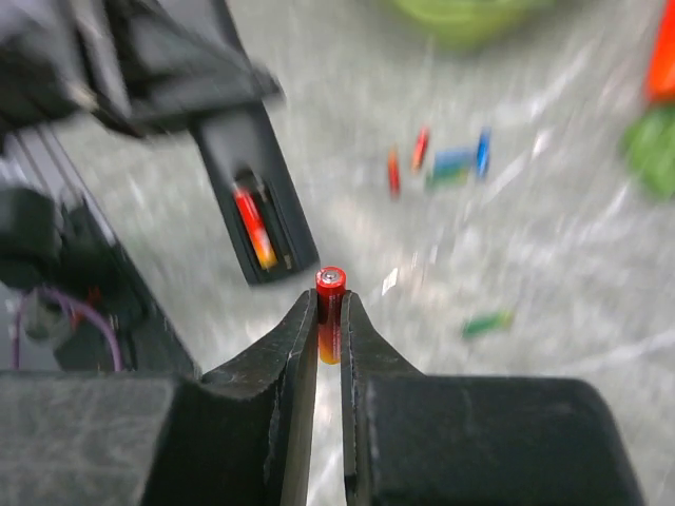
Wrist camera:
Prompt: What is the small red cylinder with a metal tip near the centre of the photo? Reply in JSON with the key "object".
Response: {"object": "battery"}

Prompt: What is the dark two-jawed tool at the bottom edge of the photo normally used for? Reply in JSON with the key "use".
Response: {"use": "grasping and holding objects"}

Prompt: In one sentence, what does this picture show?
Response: A dark gripper holds a red battery above a grey surface, near a black device with an open compartment and some small coloured items.

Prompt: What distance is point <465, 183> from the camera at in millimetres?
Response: 426 millimetres

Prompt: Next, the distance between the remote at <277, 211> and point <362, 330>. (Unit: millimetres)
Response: 146 millimetres

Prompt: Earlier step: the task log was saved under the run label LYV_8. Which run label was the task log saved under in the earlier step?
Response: The task log was saved under the run label LYV_8.

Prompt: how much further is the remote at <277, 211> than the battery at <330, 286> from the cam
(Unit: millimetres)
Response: 99 millimetres

